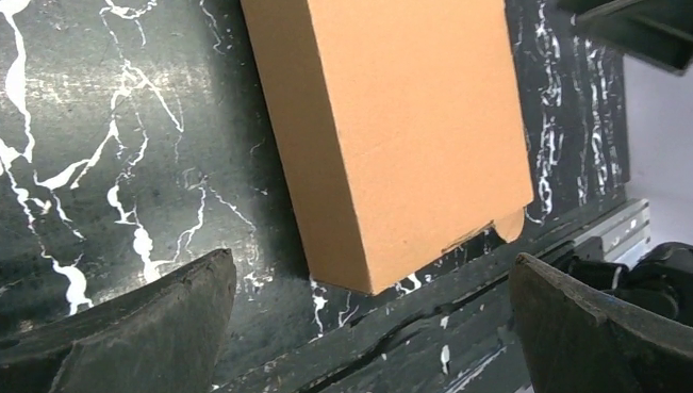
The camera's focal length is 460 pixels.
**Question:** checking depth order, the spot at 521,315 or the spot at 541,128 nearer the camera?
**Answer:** I'd say the spot at 521,315.

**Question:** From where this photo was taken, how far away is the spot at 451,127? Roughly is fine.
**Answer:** About 29 cm from the camera.

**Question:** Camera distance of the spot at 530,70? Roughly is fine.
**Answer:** 48 cm from the camera.

